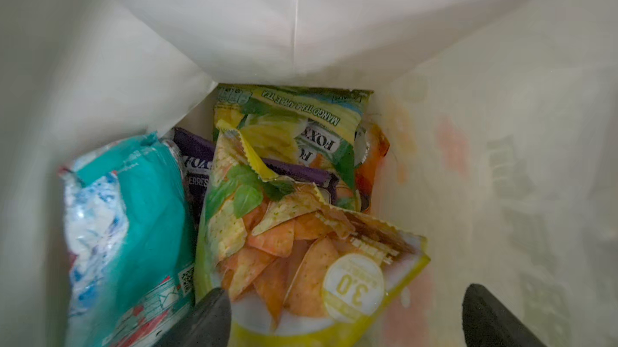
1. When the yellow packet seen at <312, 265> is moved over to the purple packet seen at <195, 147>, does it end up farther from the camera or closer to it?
farther
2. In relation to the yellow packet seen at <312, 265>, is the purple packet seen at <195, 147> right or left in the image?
left
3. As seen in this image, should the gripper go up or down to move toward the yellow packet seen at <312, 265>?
up
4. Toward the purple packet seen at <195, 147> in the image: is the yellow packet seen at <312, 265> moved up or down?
up
